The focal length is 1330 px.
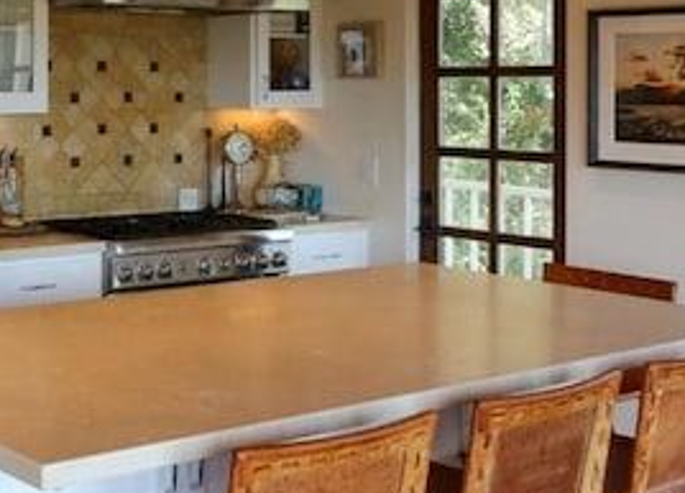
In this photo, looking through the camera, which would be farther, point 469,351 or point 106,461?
point 469,351

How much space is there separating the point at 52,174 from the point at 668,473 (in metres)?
3.29

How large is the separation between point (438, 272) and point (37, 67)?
1.85m

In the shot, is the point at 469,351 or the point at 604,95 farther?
the point at 604,95

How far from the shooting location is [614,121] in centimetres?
501

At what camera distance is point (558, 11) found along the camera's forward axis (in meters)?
5.19

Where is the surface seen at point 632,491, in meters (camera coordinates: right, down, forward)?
(0.62, 0.53, 2.97)

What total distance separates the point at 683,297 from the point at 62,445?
3.17 meters

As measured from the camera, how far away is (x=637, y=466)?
2.96m

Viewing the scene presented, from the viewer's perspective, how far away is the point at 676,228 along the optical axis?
16.0ft

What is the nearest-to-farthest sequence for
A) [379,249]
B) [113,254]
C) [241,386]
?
1. [241,386]
2. [113,254]
3. [379,249]

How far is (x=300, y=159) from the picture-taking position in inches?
247

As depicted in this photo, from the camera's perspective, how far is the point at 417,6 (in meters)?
5.70

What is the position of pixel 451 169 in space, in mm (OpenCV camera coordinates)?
(446, -321, 5679)

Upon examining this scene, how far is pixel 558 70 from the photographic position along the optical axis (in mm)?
5221

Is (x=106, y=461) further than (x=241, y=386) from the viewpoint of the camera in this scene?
No

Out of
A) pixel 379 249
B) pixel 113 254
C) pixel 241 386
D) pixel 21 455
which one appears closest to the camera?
pixel 21 455

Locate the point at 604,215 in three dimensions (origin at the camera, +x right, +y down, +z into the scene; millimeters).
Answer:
(957, -113, 5097)

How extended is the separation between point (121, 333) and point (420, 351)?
2.31 ft

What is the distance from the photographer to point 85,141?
5688 millimetres

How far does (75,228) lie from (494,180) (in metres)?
1.70

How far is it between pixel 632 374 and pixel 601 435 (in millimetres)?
885

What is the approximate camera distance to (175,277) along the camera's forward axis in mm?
5204
